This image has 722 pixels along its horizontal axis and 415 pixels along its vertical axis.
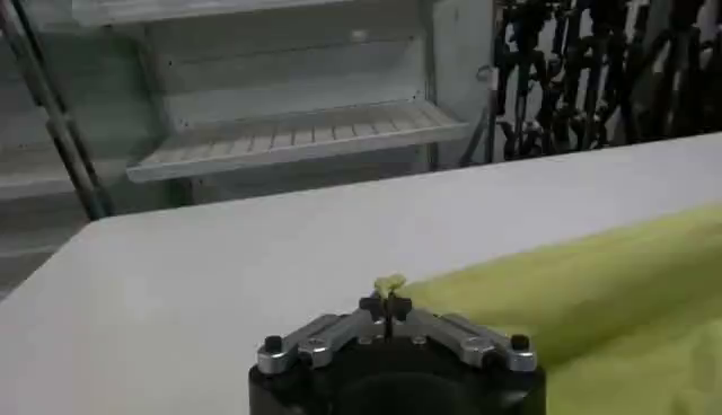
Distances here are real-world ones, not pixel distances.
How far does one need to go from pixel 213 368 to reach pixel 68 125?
0.783m

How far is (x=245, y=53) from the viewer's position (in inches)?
46.69

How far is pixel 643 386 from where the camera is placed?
0.702 feet

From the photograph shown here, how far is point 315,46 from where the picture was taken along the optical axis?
47.61 inches

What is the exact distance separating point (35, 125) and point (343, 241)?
1.308 metres

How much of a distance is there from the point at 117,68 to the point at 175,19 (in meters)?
0.240

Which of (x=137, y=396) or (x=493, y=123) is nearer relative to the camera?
(x=137, y=396)

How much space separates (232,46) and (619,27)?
1192 mm

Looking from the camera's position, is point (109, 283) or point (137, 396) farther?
point (109, 283)

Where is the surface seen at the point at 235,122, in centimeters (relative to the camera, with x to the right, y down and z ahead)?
(-42.5, -30.2, 124.4)

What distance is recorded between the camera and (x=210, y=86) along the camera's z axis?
1.211 meters

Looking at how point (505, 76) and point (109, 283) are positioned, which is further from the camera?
point (505, 76)

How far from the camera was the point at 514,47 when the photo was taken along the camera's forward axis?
1.124m

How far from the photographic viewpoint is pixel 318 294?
1.128 feet

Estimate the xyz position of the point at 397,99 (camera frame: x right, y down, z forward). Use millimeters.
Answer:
(127, -401, 1327)

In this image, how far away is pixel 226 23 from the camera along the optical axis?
3.750 ft

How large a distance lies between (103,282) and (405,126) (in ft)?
2.799

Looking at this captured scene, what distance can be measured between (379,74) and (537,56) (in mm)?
494

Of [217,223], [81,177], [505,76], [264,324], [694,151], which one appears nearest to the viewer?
[264,324]

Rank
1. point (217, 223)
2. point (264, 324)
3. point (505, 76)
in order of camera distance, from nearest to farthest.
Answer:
point (264, 324)
point (217, 223)
point (505, 76)

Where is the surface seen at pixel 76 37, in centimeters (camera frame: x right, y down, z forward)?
(-65.5, -40.0, 84.6)

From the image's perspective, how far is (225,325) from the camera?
318 millimetres

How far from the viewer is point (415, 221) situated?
449 mm
